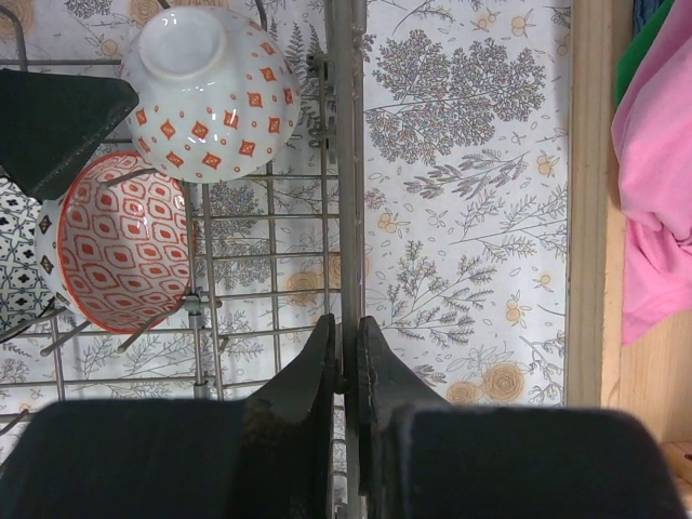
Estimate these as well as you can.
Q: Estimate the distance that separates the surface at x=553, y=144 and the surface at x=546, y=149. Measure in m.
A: 0.007 m
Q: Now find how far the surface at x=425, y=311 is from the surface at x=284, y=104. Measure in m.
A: 0.214 m
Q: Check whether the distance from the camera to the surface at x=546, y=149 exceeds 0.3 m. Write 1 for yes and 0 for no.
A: 1
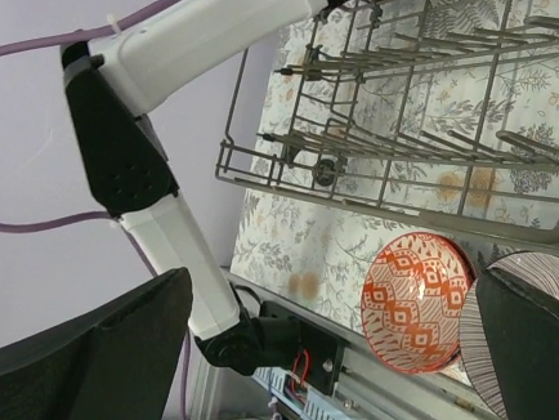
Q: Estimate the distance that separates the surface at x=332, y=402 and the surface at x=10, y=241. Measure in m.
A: 0.542 m
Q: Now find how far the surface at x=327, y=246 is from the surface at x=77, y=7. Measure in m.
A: 0.538 m
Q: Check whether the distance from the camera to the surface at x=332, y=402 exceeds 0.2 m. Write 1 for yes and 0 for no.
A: 1
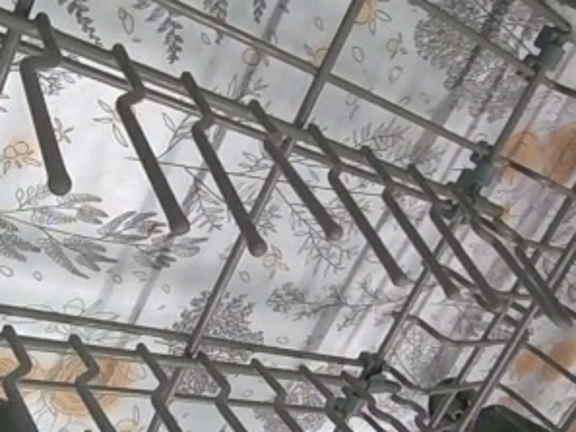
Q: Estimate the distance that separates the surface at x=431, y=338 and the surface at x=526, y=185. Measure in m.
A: 0.104 m
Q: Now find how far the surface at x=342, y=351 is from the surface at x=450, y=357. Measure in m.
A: 0.093 m
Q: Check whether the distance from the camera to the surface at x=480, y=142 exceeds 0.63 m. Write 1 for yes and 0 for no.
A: 0
